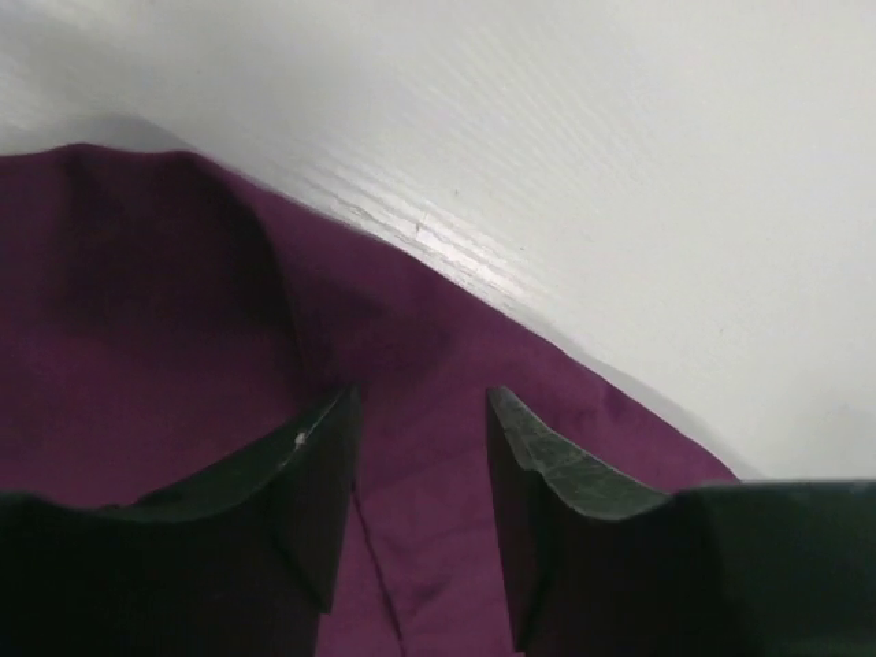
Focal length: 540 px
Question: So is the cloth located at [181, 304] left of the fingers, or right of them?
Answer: The cloth located at [181, 304]? left.

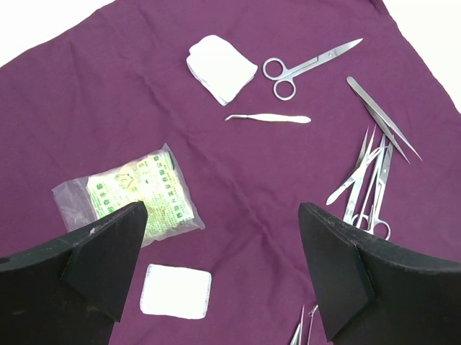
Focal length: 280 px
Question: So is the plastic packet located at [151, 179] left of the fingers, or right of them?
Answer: The plastic packet located at [151, 179]? left.

